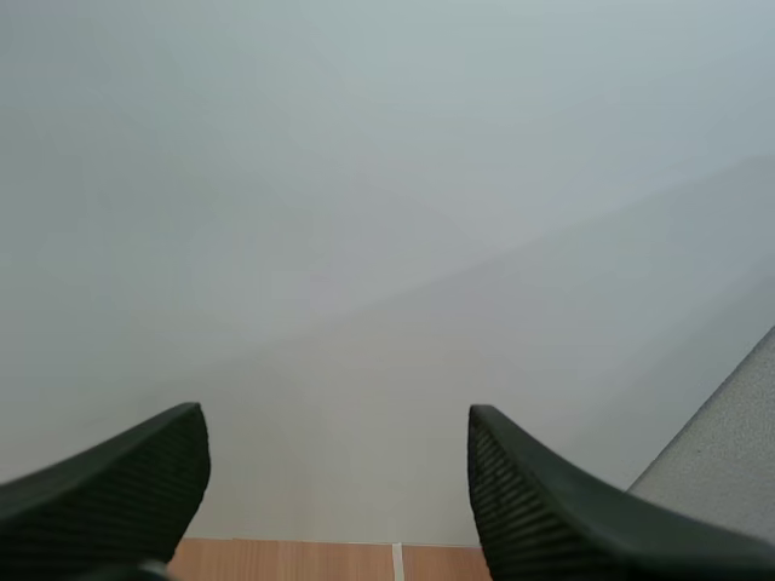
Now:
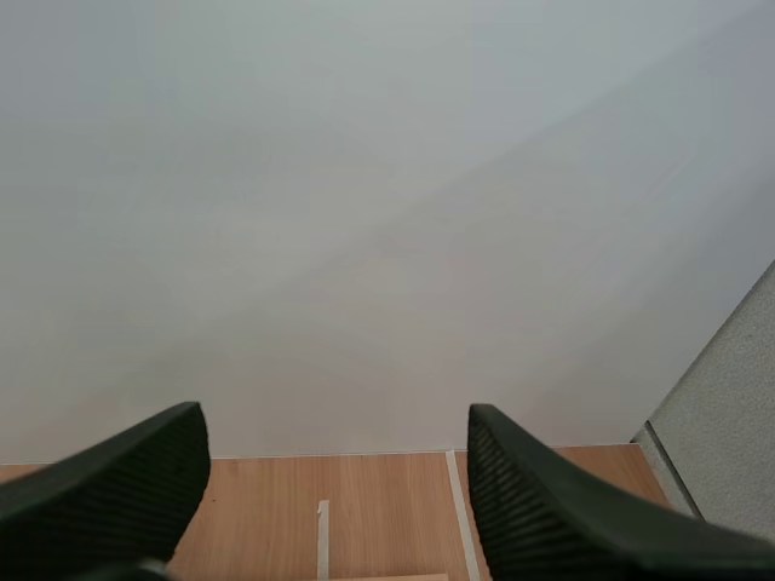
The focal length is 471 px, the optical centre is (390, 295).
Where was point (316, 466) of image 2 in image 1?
[251, 550]
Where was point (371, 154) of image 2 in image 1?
[379, 234]
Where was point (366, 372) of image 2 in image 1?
[327, 450]
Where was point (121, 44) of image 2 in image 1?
[156, 90]
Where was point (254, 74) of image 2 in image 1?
[283, 142]
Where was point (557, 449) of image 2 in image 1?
hidden
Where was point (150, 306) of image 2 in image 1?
[109, 355]
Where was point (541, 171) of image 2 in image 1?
[535, 273]
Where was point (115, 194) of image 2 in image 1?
[104, 233]
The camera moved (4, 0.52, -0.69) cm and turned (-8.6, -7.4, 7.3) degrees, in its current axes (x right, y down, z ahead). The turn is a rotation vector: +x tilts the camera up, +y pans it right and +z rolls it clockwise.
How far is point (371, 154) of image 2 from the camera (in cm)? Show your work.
Same point in image 1: (379, 234)
Lens distortion: small
Without the rotation = (379, 234) rotated by (8.6, 7.4, -7.3) degrees = (428, 158)
Disparity in x = 428 - 371 = 57 px
Pixels from centre = 428 - 390 = 38 px
Depth = (focal length * move right - pixels from centre * move ahead) / disparity = (471 * 4 - 38 * (-0.69)) / 57 = (1884 - (-26.22)) / 57 = 1910.22 / 57 = 33.5 cm
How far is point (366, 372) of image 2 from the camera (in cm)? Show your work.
Same point in image 1: (327, 450)
Lens distortion: small
Without the rotation = (327, 450) rotated by (8.6, 7.4, -7.3) degrees = (404, 377)
Disparity in x = 404 - 366 = 38 px
Pixels from centre = 404 - 390 = 14 px
Depth = (focal length * move right - pixels from centre * move ahead) / disparity = (471 * 4 - 14 * (-0.69)) / 38 = (1884 - (-9.66)) / 38 = 1893.66 / 38 = 49.8 cm
